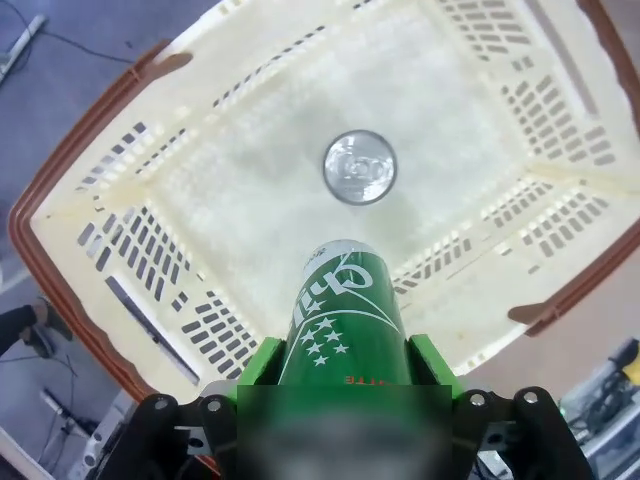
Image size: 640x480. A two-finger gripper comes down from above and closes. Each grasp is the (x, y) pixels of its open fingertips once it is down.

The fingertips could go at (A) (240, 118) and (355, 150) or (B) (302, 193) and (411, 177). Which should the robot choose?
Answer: B

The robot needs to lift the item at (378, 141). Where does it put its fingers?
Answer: [[333, 209], [377, 121]]

